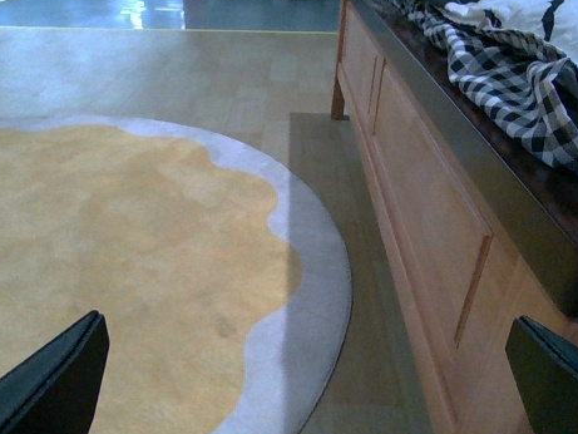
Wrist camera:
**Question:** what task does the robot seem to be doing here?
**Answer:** No clear task is visible; the gripper is open and empty, facing the room.

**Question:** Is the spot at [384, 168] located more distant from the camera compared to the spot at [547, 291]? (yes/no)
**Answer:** Yes

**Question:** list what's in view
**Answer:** round rug, wooden cabinet, checkered cloth, white fabric, gripper fingers

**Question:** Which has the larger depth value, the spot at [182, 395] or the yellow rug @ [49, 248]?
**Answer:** The yellow rug @ [49, 248]

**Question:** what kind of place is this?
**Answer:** indoor room with a wood-look floor

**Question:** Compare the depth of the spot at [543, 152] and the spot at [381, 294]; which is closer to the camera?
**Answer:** The spot at [543, 152]

